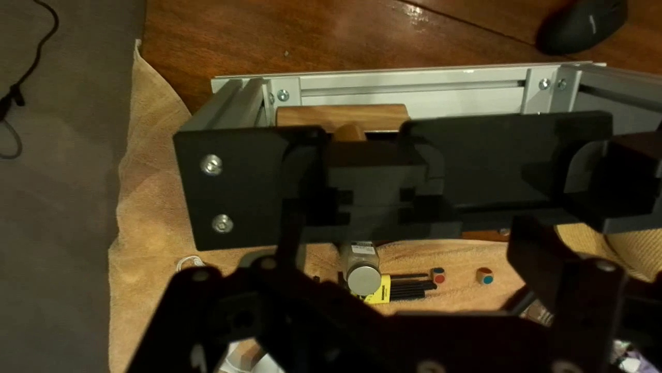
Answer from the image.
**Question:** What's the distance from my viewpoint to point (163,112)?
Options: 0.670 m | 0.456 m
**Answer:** 0.456 m

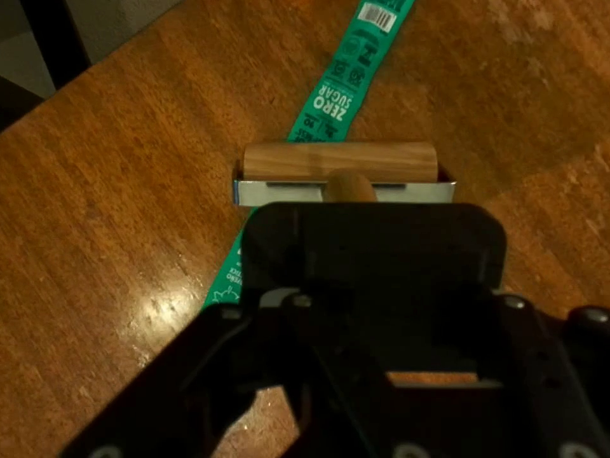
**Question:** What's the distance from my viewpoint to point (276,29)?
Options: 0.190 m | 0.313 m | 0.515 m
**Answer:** 0.313 m

